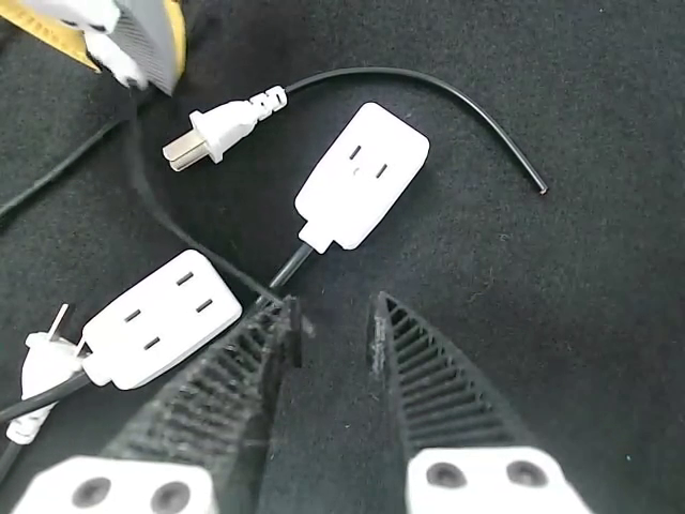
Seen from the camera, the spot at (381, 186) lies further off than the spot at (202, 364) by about 6.9 cm.
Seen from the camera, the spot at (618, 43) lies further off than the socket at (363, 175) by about 2.7 cm.
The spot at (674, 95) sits 19.6 cm from the camera.
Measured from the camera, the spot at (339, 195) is 17.4 cm away.
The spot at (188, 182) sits 19.7 cm from the camera.
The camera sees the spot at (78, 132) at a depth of 20.3 cm.
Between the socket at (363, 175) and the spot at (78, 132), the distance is 12.2 cm.
